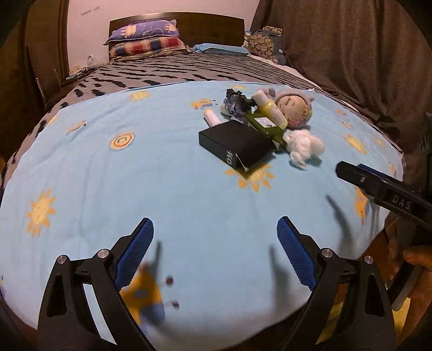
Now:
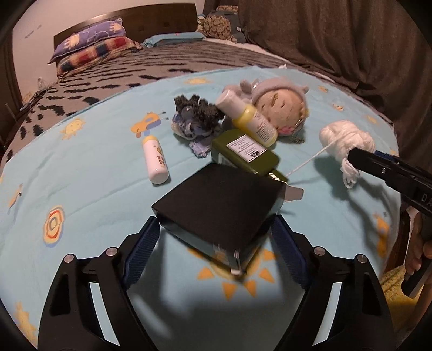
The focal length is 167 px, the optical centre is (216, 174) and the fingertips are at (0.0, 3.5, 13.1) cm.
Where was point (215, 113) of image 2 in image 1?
[250, 101]
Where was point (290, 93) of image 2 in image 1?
[299, 98]
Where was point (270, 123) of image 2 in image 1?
[284, 115]
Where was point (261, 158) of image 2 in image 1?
[272, 128]
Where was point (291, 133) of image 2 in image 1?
[297, 125]
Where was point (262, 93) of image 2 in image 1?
[281, 96]
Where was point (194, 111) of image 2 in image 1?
[238, 97]
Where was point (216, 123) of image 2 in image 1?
[249, 107]
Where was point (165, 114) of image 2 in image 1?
[215, 101]
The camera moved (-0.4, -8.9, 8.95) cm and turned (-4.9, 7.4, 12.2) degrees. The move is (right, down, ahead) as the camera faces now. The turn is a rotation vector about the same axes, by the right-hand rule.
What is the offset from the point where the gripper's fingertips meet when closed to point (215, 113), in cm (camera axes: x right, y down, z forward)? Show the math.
In image 1: (250, 101)
Lens distortion: too large to triangulate
Estimated depth ≈ 16.5 cm
Right of the camera ≈ -0.1 cm
Down from the camera ≈ -6.3 cm
Offset = (right, down, depth) - fingertips = (-0.1, -6.3, 16.5) - (0.0, 3.5, 13.1) = (-0.1, -9.8, 3.4) cm
Between the fingers? no
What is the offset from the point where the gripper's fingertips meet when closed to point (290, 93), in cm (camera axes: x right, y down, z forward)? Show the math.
In image 1: (299, 98)
Lens distortion: too large to triangulate
Estimated depth ≈ 16.4 cm
Right of the camera ≈ 8.6 cm
Down from the camera ≈ -9.4 cm
Offset = (right, down, depth) - fingertips = (8.6, -9.4, 16.4) - (0.0, 3.5, 13.1) = (8.6, -12.9, 3.3) cm
Between the fingers? no
